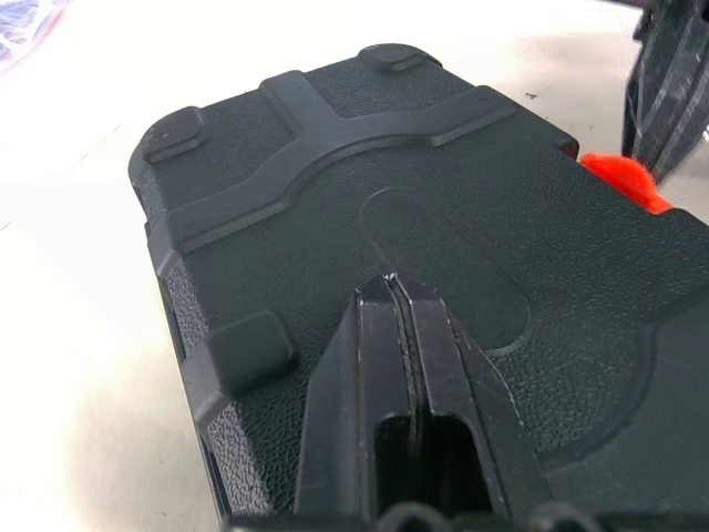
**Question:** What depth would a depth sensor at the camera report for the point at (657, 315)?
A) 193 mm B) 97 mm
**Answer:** B

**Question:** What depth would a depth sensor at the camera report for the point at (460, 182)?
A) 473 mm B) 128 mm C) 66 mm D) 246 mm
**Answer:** B

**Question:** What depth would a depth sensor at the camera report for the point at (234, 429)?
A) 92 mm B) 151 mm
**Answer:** A

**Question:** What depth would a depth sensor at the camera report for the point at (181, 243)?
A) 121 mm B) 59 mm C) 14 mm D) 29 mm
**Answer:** A

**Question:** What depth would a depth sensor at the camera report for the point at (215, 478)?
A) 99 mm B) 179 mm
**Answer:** A

